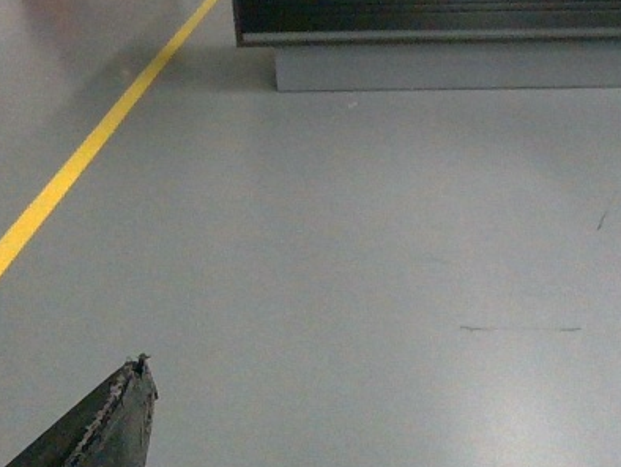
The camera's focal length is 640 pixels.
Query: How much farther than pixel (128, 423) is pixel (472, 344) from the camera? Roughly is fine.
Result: About 3ft.
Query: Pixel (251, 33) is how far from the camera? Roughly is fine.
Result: It's roughly 6ft from the lens.
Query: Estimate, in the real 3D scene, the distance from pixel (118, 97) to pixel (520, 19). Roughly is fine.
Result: They're about 4ft apart.
